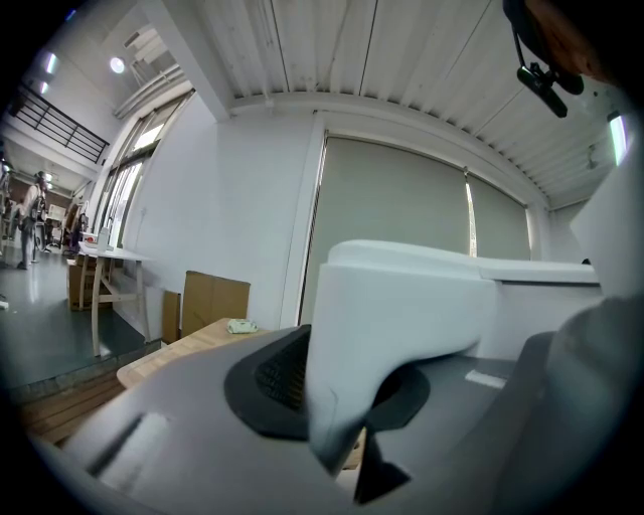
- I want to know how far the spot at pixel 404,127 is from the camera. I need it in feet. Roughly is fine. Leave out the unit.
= 4
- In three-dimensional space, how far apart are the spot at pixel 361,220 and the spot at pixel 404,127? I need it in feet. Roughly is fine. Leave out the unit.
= 4
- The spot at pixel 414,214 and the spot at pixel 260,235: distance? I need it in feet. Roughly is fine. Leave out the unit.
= 5
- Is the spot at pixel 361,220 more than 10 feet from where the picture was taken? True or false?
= False
